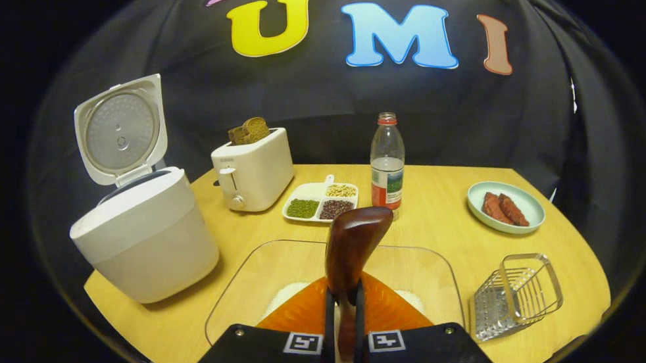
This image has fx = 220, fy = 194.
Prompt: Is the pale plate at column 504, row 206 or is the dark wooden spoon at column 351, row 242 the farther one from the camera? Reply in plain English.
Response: I'd go with the pale plate.

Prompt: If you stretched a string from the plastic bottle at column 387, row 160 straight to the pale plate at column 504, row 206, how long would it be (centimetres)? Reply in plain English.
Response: 30.0cm

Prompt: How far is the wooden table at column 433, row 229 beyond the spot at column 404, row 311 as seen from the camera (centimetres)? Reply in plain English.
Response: By about 27.8cm.

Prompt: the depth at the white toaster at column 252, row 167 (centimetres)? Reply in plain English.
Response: 43.0cm, roughly.

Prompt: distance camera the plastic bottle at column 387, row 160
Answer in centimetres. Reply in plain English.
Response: About 35.0cm from the camera.

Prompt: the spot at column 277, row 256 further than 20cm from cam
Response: Yes.

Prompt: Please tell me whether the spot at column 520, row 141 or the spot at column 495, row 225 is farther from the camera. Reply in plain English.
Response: I think the spot at column 520, row 141.

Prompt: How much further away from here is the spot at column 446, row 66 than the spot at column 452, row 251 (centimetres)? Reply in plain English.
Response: Just about 21.6cm.

